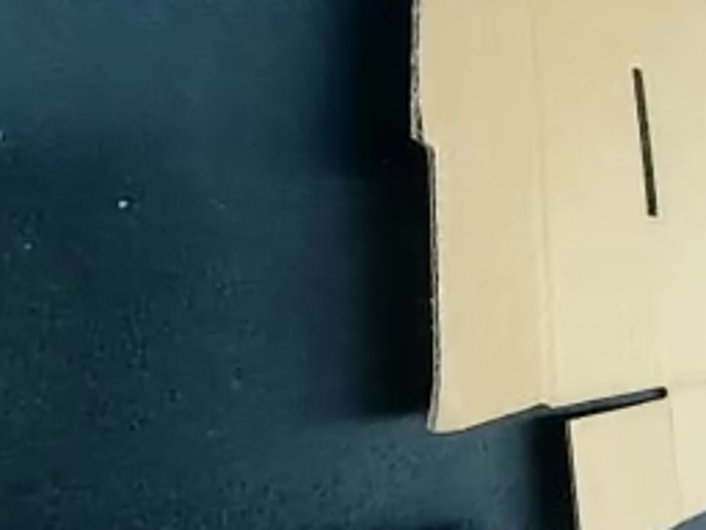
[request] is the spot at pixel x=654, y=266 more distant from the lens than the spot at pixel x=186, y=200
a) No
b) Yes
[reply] b
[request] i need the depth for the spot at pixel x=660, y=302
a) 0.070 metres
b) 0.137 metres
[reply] b
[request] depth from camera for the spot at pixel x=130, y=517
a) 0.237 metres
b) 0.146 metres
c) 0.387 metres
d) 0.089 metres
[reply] d
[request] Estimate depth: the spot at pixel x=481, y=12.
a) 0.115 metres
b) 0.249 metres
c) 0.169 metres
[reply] a
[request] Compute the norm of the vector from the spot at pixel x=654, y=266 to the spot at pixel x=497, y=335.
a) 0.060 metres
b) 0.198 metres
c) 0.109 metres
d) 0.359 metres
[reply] a
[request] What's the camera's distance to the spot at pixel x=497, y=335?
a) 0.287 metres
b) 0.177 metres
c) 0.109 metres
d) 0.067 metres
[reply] c
